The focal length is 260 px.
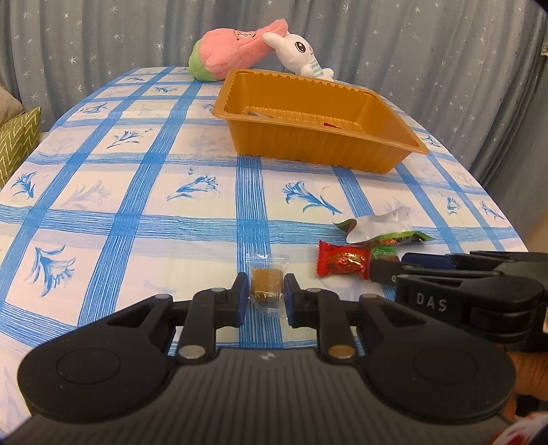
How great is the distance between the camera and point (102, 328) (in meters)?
0.06

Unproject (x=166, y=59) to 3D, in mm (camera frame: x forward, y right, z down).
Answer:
(654, -321, -499)

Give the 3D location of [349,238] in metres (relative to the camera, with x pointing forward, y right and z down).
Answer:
(0.205, 0.068, 0.018)

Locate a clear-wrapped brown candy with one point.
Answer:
(266, 288)

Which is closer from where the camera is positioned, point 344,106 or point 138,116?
point 138,116

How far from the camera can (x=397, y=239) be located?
211 millimetres

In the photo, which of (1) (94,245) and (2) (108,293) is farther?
(1) (94,245)

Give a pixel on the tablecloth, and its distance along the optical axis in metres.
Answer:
(103,212), 0.208 metres

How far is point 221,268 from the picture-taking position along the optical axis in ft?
0.62

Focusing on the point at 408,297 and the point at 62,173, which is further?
the point at 62,173

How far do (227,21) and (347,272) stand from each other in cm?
83.3

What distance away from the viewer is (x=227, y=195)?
0.821 feet

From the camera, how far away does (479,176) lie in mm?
1045

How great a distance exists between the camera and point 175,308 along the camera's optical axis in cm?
8.9

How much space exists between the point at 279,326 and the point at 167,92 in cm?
47.8

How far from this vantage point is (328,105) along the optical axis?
0.42 meters

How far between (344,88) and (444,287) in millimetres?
399

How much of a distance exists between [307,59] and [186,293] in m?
0.53

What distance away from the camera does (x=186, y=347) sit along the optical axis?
6.1 centimetres
